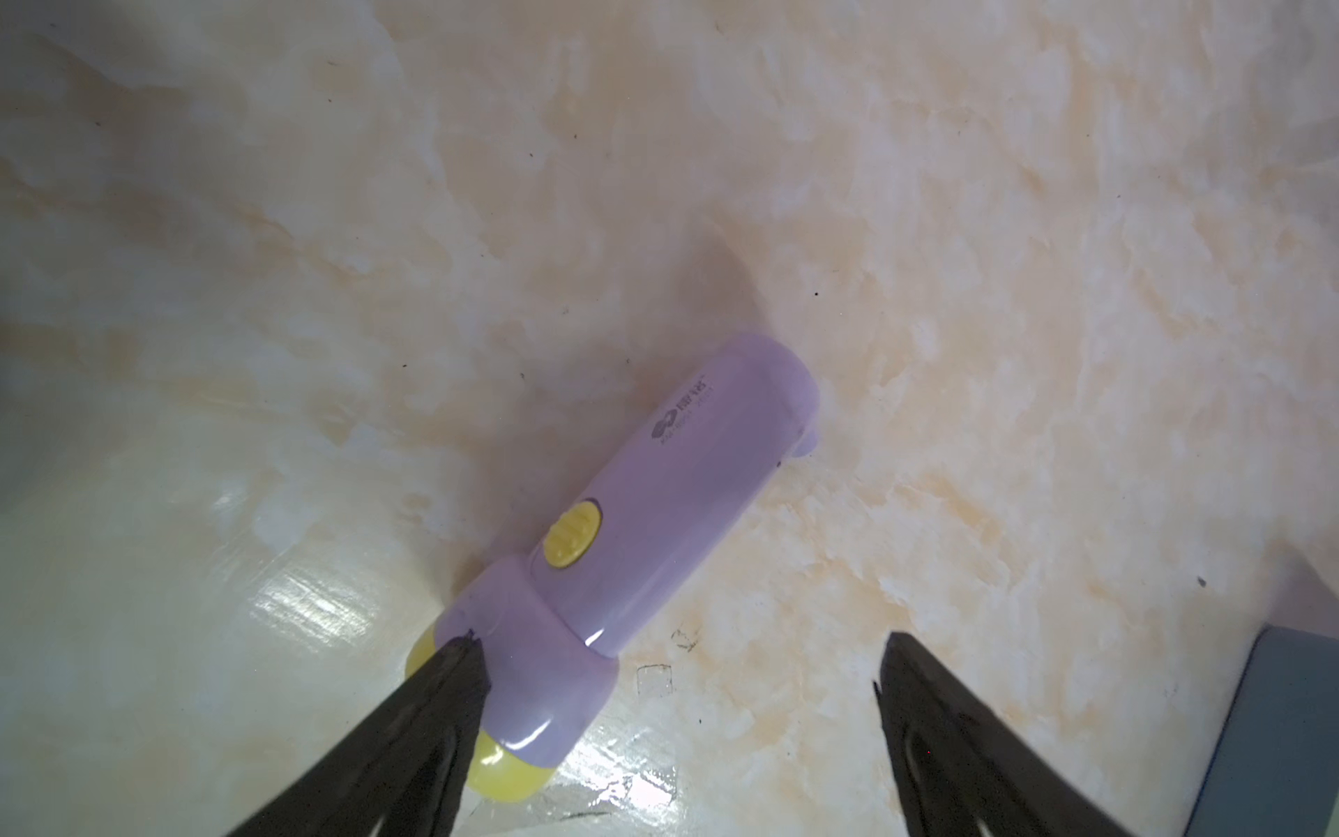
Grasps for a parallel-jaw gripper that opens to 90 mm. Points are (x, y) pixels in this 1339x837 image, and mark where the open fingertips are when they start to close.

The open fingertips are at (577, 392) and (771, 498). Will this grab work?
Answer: Yes

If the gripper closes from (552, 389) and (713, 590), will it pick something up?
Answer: Yes

